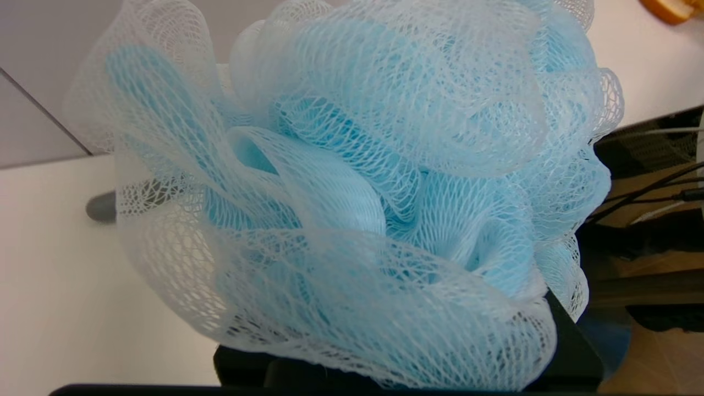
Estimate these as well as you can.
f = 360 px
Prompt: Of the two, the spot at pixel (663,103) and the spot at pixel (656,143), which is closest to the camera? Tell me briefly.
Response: The spot at pixel (663,103), by the look of it.

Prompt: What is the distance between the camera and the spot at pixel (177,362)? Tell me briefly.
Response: Roughly 30.5cm from the viewpoint.

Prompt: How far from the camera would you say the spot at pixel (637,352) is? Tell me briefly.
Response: Maybe 120.6cm.

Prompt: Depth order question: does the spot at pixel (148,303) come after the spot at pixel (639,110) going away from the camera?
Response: No

